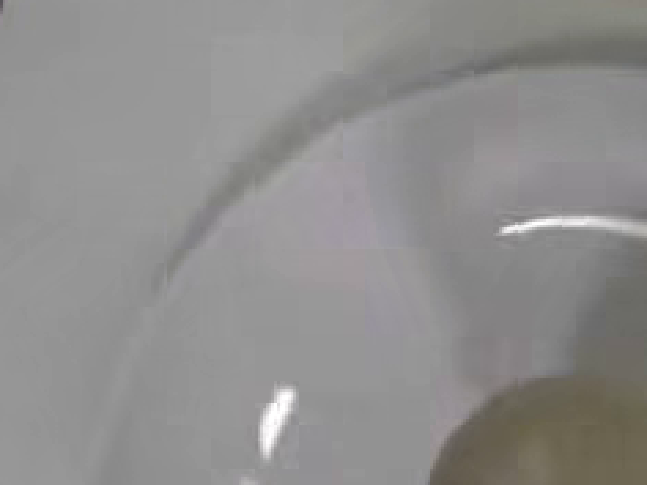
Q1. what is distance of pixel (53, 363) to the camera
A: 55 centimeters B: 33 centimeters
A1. B

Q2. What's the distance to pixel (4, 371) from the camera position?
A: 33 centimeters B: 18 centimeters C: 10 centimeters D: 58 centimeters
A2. A

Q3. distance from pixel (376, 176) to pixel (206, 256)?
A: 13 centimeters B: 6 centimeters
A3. B

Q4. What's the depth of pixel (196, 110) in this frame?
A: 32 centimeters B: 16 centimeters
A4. A

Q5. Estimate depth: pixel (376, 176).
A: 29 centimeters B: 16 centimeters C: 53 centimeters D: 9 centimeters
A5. A

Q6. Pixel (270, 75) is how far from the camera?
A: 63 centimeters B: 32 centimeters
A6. B

